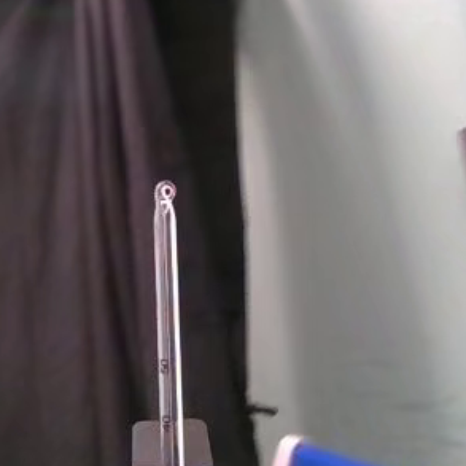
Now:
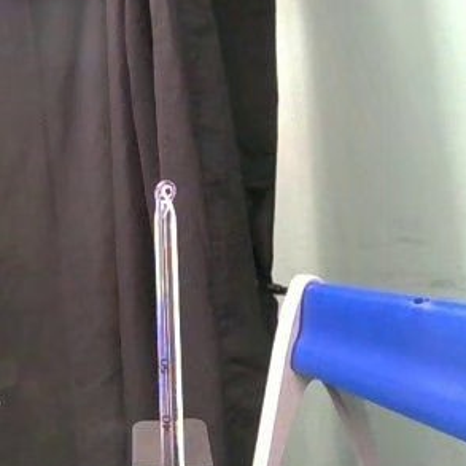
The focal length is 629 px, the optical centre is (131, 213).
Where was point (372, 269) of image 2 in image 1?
[346, 389]
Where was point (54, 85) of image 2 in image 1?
[31, 212]
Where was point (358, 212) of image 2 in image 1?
[328, 332]
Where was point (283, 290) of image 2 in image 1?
[260, 409]
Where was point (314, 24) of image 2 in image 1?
[276, 152]
